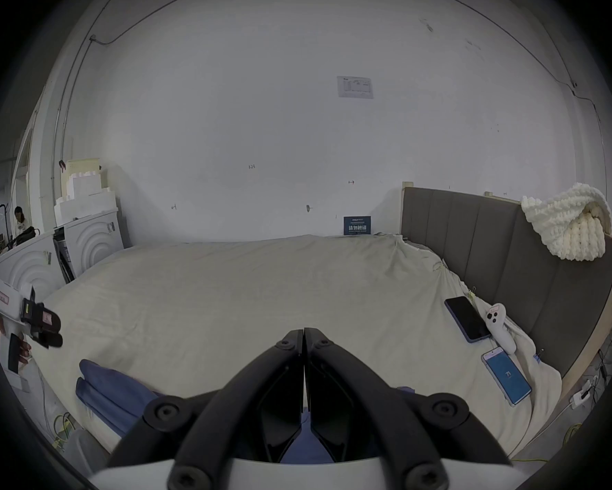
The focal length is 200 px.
Q: How far does the camera sit from the point at (239, 155)?
A: around 111 centimetres
Q: How far does the camera sit from the point at (188, 267)?
A: around 79 centimetres
Q: How far does the camera sit from the dark phone located at (466, 319)?
A: around 37 centimetres
